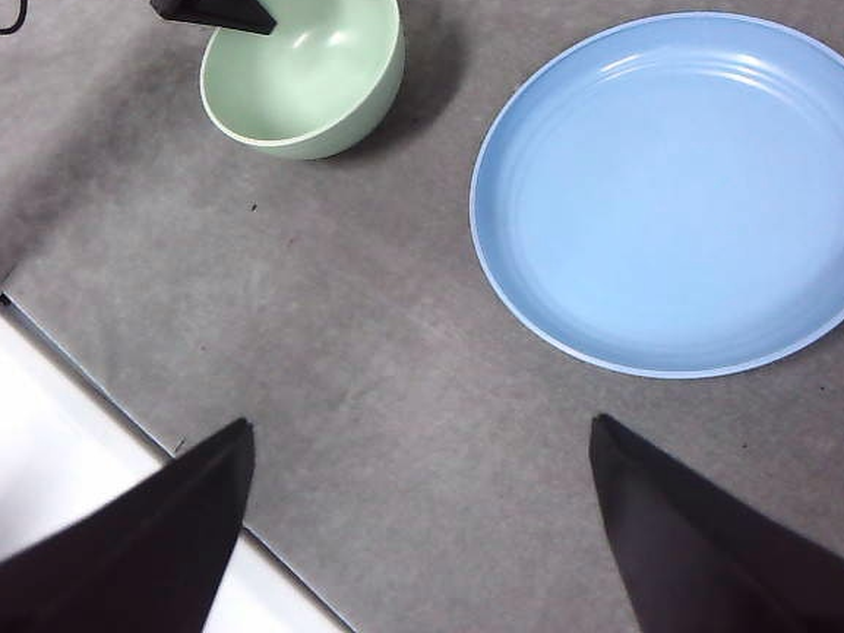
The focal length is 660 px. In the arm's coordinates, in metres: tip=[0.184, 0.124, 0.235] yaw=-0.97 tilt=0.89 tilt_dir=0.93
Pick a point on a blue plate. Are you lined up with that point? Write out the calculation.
Blue plate: pixel (675, 186)
Going straight down, the gripper lands at: (592, 539)
Error right in the picture ≈ 0.061 m
Error up in the picture ≈ 0.173 m
Picture right, in the arm's axes = (cos(yaw), sin(yaw)) = (cos(-0.97), sin(-0.97)) = (0.565, -0.825)
Picture up, in the arm's axes = (-sin(yaw), cos(yaw)) = (0.825, 0.565)
Move = error right × picture right + error up × picture up = 0.061 × (0.565, -0.825) + 0.173 × (0.825, 0.565) = (0.177, 0.047) m
Goal = tip + move = (0.184, 0.124) + (0.177, 0.047) = (0.361, 0.171) m
Length of the move = √(0.177² + 0.047²) = 0.183 m
Lined up (within 0.02 m)? 0.183 ≥ 0.02, so no
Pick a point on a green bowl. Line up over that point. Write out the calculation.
Green bowl: pixel (300, 91)
Going straight down, the gripper lands at: (592, 539)
Error right in the picture ≈ -0.166 m
Error up in the picture ≈ 0.293 m
Picture right, in the arm's axes = (cos(yaw), sin(yaw)) = (cos(-0.97), sin(-0.97)) = (0.565, -0.825)
Picture up, in the arm's axes = (-sin(yaw), cos(yaw)) = (0.825, 0.565)
Move = error right × picture right + error up × picture up = -0.166 × (0.565, -0.825) + 0.293 × (0.825, 0.565) = (0.148, 0.302) m
Goal = tip + move = (0.184, 0.124) + (0.148, 0.302) = (0.332, 0.426) m
Length of the move = √(0.148² + 0.302²) = 0.336 m
Lined up before moving (within 0.02 m)? 0.336 ≥ 0.02, so no
